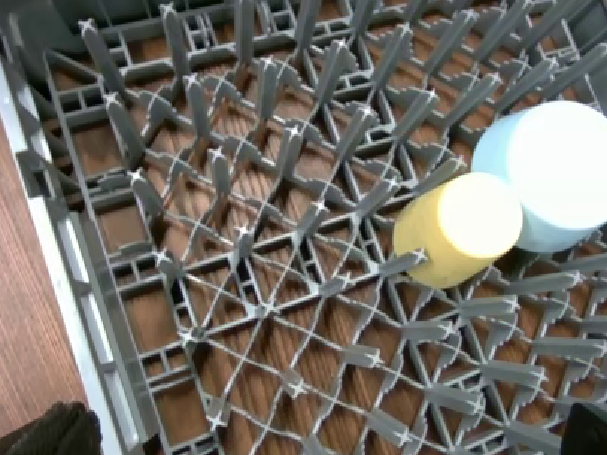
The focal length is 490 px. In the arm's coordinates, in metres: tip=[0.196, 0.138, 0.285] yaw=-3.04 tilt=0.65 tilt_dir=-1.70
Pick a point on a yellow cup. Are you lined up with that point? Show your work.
Yellow cup: at (461, 221)
Where the gripper would land if lowered vertically: (267, 366)
Offset right in the image ≈ 0.115 m
Offset up in the image ≈ 0.095 m
Image right, in the arm's axes = (cos(yaw), sin(yaw)) = (cos(-3.04), sin(-3.04)) = (-0.995, -0.101)
Image up, in the arm's axes = (-sin(yaw), cos(yaw)) = (0.101, -0.995)
Move = offset right · image right + offset up · image up = 0.115 · (-0.995, -0.101) + 0.095 · (0.101, -0.995) = (-0.105, -0.106) m
Goal = tip + move = (0.196, 0.138) + (-0.105, -0.106) = (0.091, 0.032) m
Distance to move = √((-0.105)² + (-0.106)²) = 0.149 m
Lined up (within 0.02 m)? 0.149 ≥ 0.02, so no
